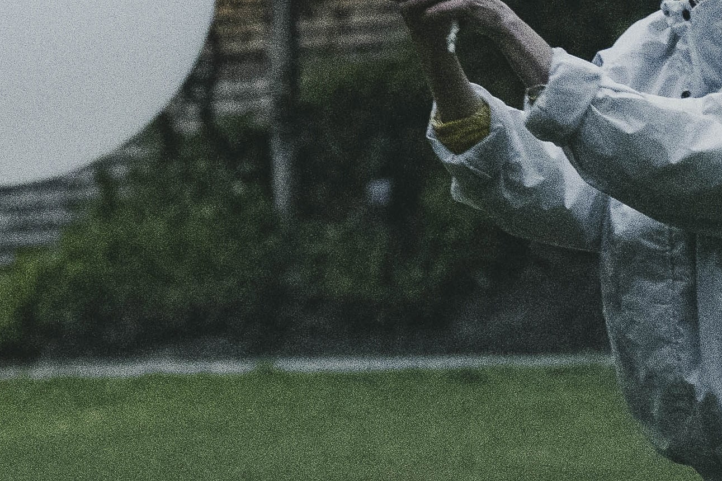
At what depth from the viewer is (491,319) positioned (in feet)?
107

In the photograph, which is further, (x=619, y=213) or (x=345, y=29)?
(x=345, y=29)

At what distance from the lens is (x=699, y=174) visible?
4.94 m

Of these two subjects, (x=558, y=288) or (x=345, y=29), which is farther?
(x=345, y=29)

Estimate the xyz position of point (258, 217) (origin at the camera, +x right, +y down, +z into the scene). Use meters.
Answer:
(-0.87, -0.20, 34.90)

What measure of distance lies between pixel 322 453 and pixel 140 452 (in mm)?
1188

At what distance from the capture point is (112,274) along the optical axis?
33429mm

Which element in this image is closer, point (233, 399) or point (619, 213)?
point (619, 213)

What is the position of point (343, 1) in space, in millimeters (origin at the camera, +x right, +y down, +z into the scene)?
(-174, -2383, 41053)

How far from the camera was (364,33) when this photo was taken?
132 feet

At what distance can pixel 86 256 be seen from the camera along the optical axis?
111 ft

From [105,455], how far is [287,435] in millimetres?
1336

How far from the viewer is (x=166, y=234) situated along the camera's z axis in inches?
1340

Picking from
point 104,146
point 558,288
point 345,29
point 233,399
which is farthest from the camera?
point 345,29

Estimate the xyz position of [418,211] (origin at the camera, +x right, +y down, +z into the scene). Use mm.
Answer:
(485, -242, 34627)

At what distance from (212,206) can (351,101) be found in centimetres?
237

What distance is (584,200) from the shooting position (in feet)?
19.0

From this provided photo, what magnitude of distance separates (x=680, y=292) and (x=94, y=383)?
22806mm

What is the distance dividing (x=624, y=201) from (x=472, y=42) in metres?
29.6

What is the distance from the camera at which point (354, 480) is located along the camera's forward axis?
19.3m

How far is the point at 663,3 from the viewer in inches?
223

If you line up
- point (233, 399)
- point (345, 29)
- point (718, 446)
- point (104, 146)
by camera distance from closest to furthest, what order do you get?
point (718, 446), point (104, 146), point (233, 399), point (345, 29)

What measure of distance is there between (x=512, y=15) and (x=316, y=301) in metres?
28.4
